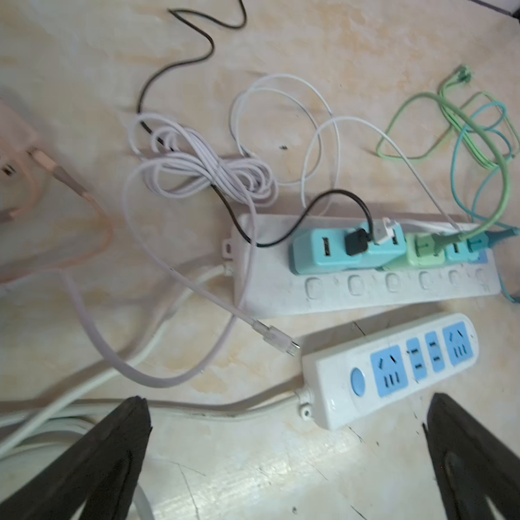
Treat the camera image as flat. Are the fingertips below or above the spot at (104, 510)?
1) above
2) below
1) above
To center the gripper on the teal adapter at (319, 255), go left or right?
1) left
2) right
2) right
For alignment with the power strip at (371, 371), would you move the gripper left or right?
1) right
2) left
1) right
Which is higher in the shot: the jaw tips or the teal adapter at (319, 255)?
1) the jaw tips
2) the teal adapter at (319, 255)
2) the teal adapter at (319, 255)
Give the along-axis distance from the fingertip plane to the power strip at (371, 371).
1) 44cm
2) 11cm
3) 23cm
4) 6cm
2) 11cm
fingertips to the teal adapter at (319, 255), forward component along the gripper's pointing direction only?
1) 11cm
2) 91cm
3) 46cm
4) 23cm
1) 11cm
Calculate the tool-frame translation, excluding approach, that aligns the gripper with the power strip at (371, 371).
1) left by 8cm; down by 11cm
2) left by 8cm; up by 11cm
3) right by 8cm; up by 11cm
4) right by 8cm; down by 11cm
4) right by 8cm; down by 11cm
